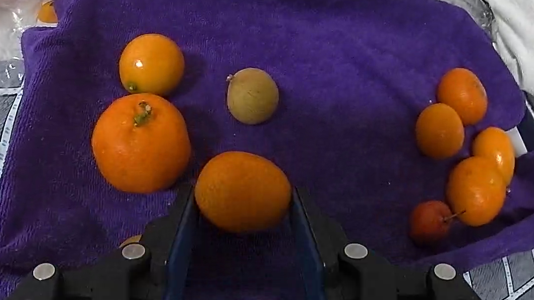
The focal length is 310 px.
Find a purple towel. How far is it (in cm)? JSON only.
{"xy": [323, 30], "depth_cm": 21.2}
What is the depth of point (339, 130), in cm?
16.3
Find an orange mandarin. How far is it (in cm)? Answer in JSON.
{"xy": [242, 191], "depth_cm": 10.2}
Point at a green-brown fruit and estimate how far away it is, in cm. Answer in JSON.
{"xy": [252, 96], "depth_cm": 14.4}
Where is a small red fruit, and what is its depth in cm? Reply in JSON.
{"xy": [428, 221], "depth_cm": 12.2}
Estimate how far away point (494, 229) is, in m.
0.132
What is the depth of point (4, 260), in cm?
7.1
